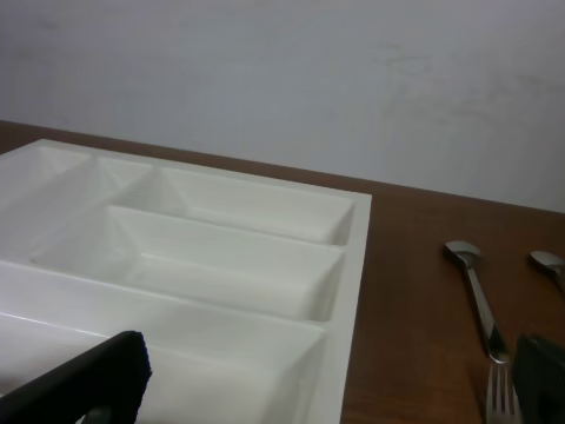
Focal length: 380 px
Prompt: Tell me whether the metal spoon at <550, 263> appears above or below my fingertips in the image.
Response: The metal spoon at <550, 263> appears above the fingertips in the image.

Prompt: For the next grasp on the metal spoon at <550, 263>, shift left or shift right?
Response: Should be right.

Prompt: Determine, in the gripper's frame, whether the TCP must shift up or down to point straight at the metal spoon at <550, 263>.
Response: Go down.

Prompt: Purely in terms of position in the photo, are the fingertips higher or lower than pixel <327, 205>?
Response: The fingertips are lower in the photo.

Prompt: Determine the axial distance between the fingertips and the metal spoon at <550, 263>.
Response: 31.7cm forward.

